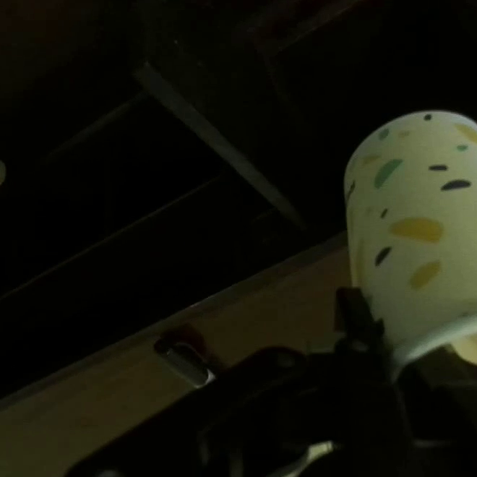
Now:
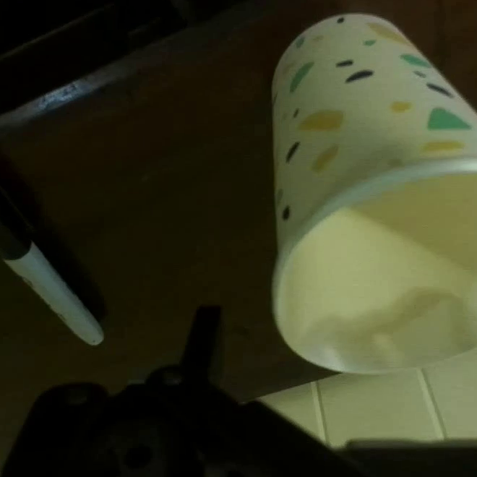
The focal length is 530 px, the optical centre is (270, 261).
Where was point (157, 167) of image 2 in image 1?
[290, 315]
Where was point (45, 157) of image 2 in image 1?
[219, 324]
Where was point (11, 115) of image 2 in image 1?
[199, 306]
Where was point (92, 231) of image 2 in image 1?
[243, 352]
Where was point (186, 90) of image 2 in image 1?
[312, 279]
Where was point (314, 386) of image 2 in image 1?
hidden
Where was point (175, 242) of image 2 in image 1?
[298, 348]
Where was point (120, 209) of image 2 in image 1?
[263, 339]
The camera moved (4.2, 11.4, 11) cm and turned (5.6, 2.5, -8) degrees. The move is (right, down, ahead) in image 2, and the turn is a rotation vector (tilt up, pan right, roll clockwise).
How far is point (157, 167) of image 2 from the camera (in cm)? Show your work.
Same point in image 1: (290, 315)
Lens distortion: small
Corrected for the turn = (290, 315) rotated by (-5.6, -2.5, 8) degrees = (256, 369)
Disparity in y = 369 - 167 = 202 px
Pixels from centre = 369 - 261 = 108 px
Depth = (focal length · move down - pixels from centre · move ahead) / disparity = (530 · 11.4 - 108 · 11) / 202 = (6042 - 1188) / 202 = 4854 / 202 = 24.0 cm
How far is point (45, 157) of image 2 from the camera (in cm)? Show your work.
Same point in image 1: (219, 324)
Lens distortion: small
Corrected for the turn = (219, 324) rotated by (-5.6, -2.5, 8) degrees = (182, 368)
Disparity in y = 368 - 157 = 211 px
Pixels from centre = 368 - 261 = 107 px
Depth = (focal length · move down - pixels from centre · move ahead) / disparity = (530 · 11.4 - 107 · 11) / 211 = (6042 - 1177) / 211 = 4865 / 211 = 23.1 cm
